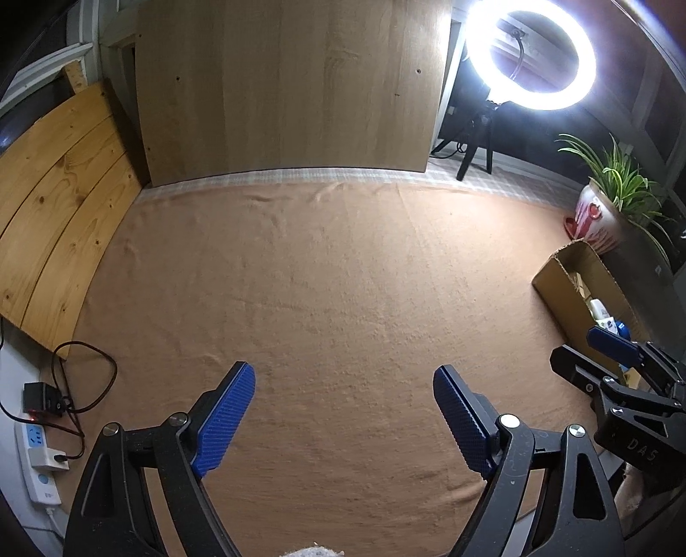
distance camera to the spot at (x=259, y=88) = 12.6 inches
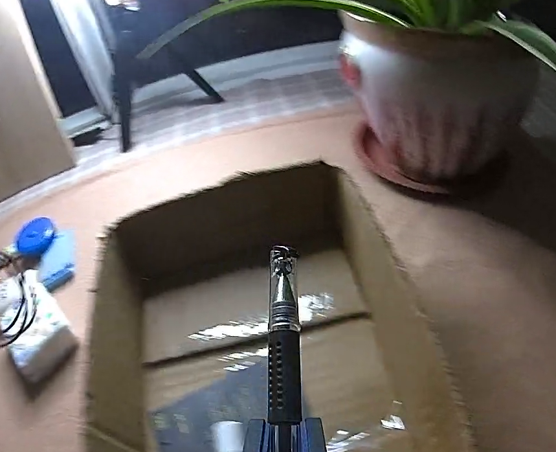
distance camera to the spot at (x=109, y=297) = 9.5 inches
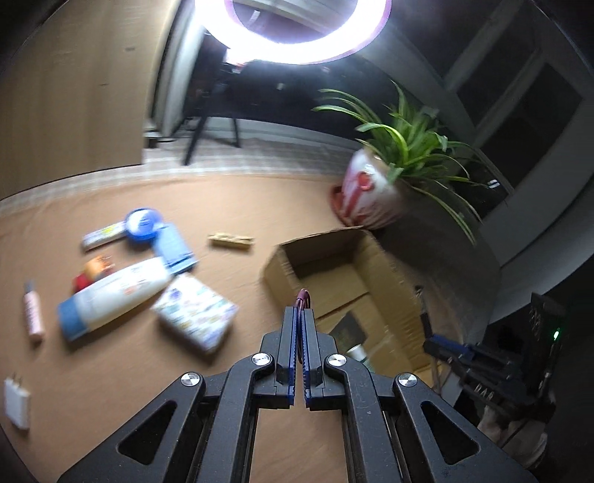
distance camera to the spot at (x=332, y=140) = 27.1 inches
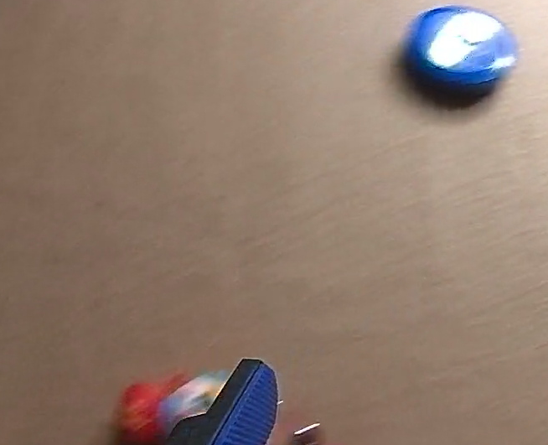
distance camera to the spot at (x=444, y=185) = 7.7 inches
